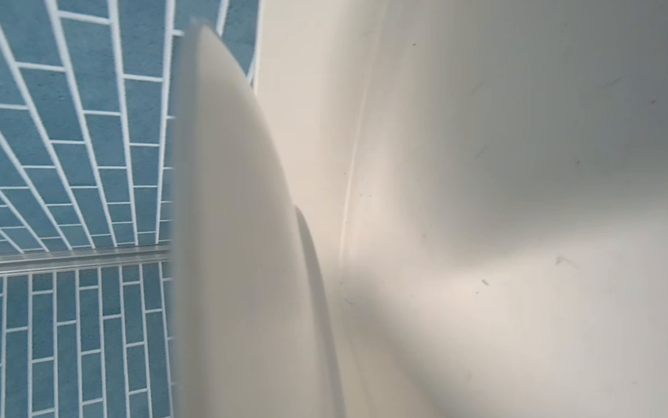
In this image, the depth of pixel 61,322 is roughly 713 millimetres.
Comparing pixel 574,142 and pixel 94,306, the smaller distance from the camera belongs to pixel 574,142.
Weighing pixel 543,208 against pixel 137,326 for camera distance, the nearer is pixel 543,208.
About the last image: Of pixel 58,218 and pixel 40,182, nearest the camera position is pixel 40,182.
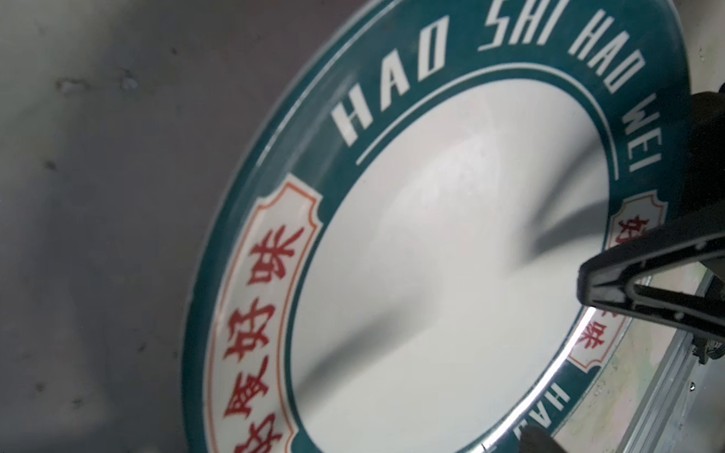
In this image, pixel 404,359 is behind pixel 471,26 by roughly 42 millimetres.
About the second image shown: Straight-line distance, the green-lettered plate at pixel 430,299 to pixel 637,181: 93 millimetres.
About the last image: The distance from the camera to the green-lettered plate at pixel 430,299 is 114 millimetres.
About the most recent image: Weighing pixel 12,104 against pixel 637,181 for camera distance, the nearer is pixel 12,104.
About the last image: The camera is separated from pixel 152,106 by 76 millimetres.
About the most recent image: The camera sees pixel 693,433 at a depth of 452 millimetres.
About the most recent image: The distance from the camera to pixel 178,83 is 78 millimetres.
